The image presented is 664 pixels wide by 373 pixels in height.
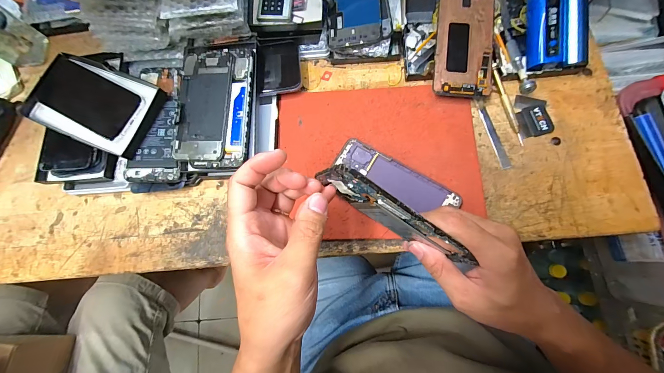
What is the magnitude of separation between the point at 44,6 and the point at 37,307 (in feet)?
1.740

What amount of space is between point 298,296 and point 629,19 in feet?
2.140

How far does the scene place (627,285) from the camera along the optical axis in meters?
0.427

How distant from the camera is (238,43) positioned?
14.97 inches

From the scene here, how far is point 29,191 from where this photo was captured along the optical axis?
408mm

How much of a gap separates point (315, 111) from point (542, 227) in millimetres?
312

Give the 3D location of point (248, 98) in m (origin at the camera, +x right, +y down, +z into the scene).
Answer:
(-0.106, -0.112, 0.365)

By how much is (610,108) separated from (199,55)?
52.5 centimetres

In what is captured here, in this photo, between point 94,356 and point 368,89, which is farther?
point 94,356

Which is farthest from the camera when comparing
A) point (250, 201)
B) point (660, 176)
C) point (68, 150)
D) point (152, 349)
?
point (152, 349)

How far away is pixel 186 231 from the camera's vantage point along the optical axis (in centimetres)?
37.6

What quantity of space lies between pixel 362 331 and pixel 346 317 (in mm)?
53

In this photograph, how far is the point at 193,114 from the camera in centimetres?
36.5

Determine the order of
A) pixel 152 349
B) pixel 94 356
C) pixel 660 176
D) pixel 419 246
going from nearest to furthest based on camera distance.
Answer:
pixel 419 246
pixel 660 176
pixel 94 356
pixel 152 349

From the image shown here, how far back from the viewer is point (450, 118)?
1.214ft

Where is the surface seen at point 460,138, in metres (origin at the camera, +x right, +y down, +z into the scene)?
(0.162, -0.061, 0.364)

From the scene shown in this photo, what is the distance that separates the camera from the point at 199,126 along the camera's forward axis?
1.185 ft

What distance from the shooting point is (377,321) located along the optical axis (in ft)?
1.436

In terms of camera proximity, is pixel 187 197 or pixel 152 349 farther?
pixel 152 349

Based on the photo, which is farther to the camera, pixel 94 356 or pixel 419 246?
pixel 94 356

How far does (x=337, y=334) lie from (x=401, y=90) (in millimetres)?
379

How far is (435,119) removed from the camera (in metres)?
0.372

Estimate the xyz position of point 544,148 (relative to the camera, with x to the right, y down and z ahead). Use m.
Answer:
(0.262, -0.047, 0.354)
